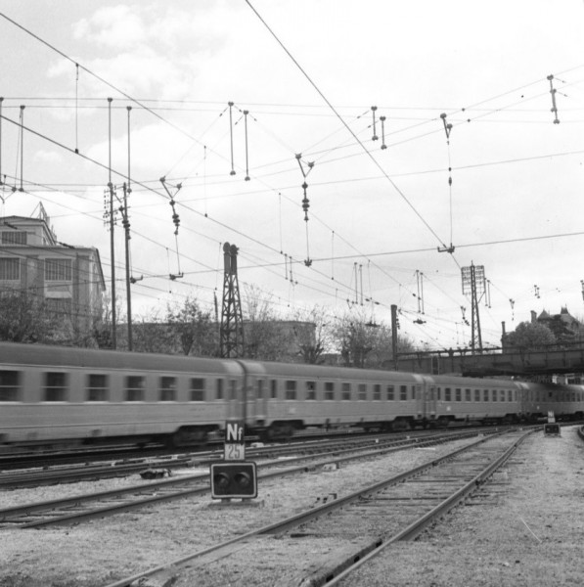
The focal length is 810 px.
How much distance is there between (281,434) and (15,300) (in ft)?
85.3

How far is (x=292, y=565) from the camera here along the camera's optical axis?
25.3 ft

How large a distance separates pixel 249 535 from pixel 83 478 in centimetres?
754

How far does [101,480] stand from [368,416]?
66.7 feet

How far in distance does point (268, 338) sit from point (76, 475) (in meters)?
56.3

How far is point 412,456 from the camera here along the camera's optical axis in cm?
2286

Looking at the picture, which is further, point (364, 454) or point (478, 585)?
point (364, 454)

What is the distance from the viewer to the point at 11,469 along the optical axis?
19.3m

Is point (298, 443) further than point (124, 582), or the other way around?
point (298, 443)

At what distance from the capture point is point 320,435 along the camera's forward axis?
3544 centimetres

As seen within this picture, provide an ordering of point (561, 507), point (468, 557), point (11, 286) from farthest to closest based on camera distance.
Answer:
1. point (11, 286)
2. point (561, 507)
3. point (468, 557)

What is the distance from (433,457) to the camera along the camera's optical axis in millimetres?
22125

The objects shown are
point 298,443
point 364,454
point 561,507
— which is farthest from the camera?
point 298,443

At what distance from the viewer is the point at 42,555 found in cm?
837

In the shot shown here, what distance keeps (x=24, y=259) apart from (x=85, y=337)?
2859 cm

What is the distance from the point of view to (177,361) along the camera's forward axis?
2423 cm

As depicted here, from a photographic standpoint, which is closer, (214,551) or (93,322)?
(214,551)

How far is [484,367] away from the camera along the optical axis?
71000mm

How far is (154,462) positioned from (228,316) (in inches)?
694

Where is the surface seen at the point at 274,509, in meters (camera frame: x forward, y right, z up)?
(12.26, -0.27, -3.26)

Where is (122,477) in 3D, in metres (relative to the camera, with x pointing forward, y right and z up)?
(16.47, -3.44, -3.75)

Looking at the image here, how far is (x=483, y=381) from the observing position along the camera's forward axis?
48.2 m

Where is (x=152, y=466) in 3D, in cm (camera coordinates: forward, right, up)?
(1862, -322, -397)
